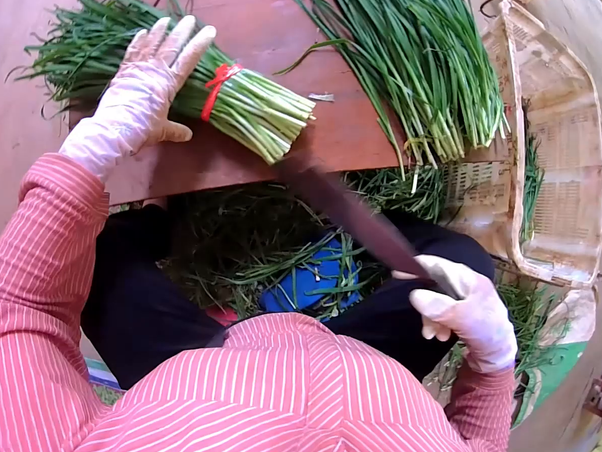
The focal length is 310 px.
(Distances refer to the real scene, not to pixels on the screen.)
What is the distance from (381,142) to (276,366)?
0.363 meters

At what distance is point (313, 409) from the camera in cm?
19.2

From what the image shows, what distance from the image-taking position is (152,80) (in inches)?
10.61

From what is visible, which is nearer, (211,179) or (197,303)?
(211,179)

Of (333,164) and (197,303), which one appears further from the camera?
(197,303)

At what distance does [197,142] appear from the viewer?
398 mm

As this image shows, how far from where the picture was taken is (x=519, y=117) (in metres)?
0.490

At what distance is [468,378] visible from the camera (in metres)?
0.300

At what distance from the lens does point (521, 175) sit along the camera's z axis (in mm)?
488

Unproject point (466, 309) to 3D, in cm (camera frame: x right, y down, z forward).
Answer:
(16.5, 7.9, 26.5)

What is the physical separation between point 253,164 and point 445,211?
619mm

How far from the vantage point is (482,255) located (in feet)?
1.200

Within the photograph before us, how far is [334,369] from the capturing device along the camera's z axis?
23.2 cm

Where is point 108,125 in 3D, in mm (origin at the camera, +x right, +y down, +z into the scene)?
(-174, -95, 235)

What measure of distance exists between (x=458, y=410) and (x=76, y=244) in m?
0.466

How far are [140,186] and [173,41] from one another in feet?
0.702

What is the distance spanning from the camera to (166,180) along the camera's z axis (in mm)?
401

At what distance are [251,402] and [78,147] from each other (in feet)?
0.848

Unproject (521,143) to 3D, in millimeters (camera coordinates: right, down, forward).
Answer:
(448, -167, 491)

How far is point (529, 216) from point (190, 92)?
1090mm
